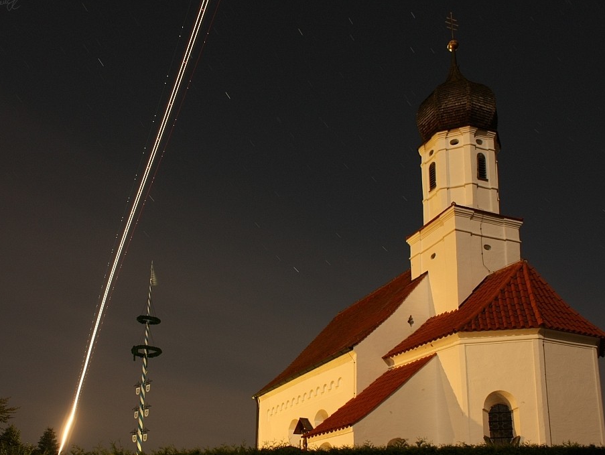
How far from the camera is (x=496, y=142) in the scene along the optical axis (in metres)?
30.6

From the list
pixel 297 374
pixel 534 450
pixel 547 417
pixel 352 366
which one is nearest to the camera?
pixel 534 450

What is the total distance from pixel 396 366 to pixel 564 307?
6.75m

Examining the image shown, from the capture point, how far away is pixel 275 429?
36.0 meters

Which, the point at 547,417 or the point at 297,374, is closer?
the point at 547,417

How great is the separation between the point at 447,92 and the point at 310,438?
53.1 ft

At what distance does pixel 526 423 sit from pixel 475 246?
8.09 m

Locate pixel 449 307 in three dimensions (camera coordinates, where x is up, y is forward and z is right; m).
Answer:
(-3.20, 27.14, 5.86)

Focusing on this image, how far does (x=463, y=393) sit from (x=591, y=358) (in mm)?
4580

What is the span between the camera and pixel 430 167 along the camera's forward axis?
3112 centimetres

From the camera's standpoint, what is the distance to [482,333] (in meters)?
23.0

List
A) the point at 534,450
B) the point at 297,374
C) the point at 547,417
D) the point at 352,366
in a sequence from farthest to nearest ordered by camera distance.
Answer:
the point at 297,374 > the point at 352,366 > the point at 547,417 > the point at 534,450

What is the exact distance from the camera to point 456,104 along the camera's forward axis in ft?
99.8

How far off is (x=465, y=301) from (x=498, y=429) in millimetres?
5632

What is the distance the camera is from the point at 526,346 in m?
22.4

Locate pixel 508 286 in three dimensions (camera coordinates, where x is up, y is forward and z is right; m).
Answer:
(-2.17, 25.16, 7.57)

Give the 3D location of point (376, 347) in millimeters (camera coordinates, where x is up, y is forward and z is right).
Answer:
(-4862, 27635, 3013)

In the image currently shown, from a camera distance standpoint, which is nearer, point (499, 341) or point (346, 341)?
point (499, 341)

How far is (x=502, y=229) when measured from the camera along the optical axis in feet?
93.0

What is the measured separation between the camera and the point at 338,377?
95.2 ft

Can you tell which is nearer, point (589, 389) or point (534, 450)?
point (534, 450)

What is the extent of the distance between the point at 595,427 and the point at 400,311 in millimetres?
8726

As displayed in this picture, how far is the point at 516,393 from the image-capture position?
22.1 meters
